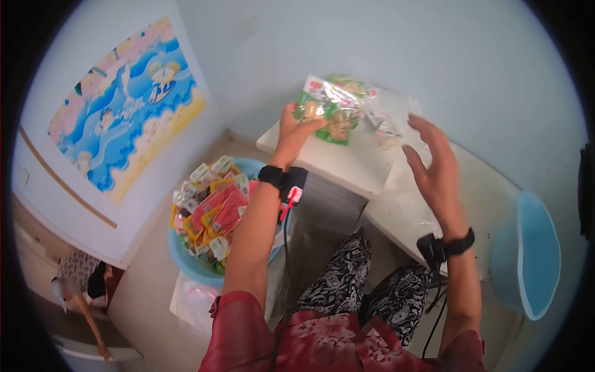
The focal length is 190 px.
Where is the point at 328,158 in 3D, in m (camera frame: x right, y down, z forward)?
(0.054, -0.075, 0.418)

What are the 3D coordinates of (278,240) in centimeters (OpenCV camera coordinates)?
(-6.7, 12.8, 49.4)

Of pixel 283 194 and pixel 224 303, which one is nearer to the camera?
pixel 224 303

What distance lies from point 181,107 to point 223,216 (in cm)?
111.2

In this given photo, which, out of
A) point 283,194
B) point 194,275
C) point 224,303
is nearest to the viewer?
point 224,303

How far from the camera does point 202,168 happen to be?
63.5cm

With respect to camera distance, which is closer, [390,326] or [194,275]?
[390,326]

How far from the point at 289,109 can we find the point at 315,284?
0.505 m

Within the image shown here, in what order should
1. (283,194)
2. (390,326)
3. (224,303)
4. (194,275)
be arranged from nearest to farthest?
1. (224,303)
2. (283,194)
3. (390,326)
4. (194,275)

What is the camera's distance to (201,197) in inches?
23.83

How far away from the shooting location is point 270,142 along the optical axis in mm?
468

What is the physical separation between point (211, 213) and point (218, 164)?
205 mm

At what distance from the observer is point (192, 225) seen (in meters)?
0.557

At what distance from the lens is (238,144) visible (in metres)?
1.764

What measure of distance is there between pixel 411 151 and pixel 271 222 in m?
0.263

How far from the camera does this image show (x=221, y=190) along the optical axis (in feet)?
1.900

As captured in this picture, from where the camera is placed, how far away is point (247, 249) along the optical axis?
0.277m

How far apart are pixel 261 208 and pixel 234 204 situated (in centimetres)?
27.9

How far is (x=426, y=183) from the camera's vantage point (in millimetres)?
234

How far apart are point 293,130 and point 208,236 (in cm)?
41.3

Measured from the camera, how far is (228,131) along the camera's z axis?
158.0cm

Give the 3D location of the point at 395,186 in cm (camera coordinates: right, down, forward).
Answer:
(24.6, -1.4, 47.1)
